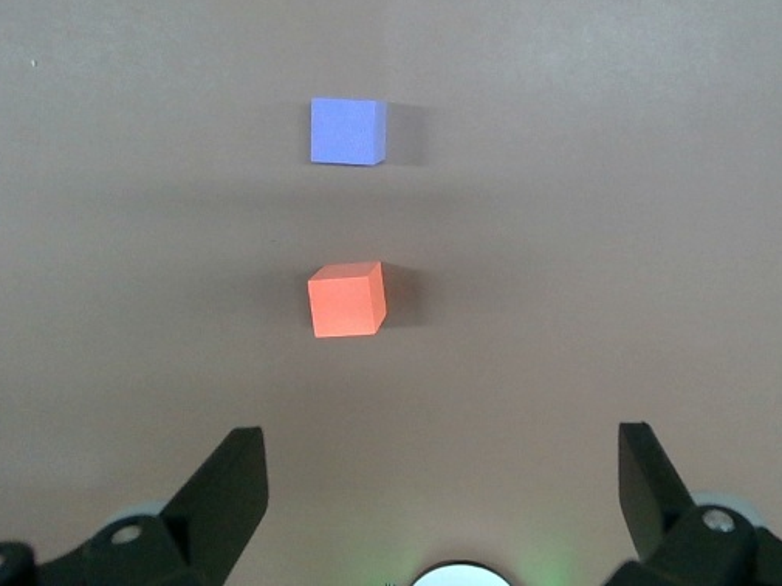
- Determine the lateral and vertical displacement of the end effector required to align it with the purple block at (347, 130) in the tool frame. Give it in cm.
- The gripper should go 11.0 centimetres left and 9.3 centimetres up.
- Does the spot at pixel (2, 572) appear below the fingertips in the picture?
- Yes.
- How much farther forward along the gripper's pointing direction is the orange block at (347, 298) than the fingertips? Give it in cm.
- Something like 42.4 centimetres.
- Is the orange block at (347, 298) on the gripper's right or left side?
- It's left for the orange block at (347, 298).
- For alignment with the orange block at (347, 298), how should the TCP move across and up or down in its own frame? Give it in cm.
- In the tool frame, pointing the fingers straight at the orange block at (347, 298) calls for a shift of 11.8 centimetres left and 7.0 centimetres down.
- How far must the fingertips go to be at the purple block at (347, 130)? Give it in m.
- Around 0.431 metres, I'd say.
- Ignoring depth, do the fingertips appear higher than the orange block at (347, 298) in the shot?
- No.
